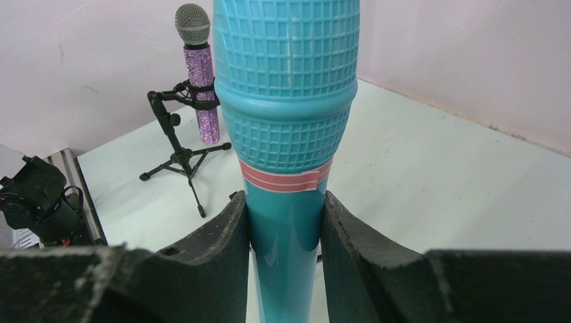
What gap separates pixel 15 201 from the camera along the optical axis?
0.41 m

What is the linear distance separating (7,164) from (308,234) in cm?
50.3

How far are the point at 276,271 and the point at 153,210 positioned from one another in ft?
1.59

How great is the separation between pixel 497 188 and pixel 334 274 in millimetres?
501

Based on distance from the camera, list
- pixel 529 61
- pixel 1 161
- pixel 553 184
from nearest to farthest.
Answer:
pixel 1 161, pixel 553 184, pixel 529 61

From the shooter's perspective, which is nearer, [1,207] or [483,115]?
[1,207]

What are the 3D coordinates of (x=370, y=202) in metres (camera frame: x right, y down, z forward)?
(0.139, 0.068, 0.489)

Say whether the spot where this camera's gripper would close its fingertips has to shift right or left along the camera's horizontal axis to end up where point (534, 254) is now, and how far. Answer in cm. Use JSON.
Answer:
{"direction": "right", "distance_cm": 3.0}

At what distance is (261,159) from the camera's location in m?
0.09

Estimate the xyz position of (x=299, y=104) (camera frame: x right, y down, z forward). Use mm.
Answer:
(3, -15, 74)

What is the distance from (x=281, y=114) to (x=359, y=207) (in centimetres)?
43.5

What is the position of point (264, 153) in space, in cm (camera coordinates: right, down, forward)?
(-0.7, -0.3, 8.5)

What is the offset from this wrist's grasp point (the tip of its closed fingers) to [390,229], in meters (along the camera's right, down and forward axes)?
(0.160, 0.087, 0.297)

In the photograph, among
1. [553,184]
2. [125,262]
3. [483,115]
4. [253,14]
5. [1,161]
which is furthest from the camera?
[483,115]

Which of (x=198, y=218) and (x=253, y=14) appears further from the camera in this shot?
(x=198, y=218)

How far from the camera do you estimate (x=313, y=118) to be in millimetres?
77

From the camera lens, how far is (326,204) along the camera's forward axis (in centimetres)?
12.0

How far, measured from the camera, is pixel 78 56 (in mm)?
659

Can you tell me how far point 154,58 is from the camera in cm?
76.0

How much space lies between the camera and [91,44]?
0.66 m

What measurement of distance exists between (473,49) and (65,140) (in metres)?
0.96

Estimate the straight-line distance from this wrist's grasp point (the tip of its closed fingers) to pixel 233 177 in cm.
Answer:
44.1

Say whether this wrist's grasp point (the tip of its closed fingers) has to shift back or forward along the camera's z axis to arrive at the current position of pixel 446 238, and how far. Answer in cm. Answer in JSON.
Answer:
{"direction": "forward", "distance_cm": 27.4}

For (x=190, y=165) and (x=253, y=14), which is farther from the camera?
(x=190, y=165)

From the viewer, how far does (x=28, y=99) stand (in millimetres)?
643

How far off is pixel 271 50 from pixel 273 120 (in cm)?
1.8

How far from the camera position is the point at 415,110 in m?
0.66
